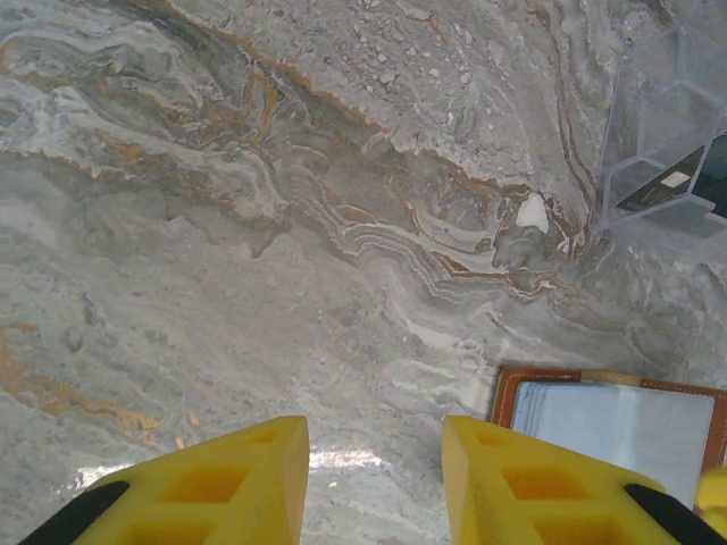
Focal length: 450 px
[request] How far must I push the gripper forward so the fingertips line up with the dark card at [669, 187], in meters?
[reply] 0.130 meters
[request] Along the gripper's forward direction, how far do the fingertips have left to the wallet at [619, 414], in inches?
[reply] 4.7 inches
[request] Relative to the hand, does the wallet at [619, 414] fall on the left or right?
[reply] right
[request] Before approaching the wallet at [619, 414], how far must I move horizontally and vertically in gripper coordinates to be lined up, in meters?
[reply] right 0.135 meters, then down 0.104 meters
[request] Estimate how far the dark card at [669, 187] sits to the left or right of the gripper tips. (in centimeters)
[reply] right 13.4 centimeters
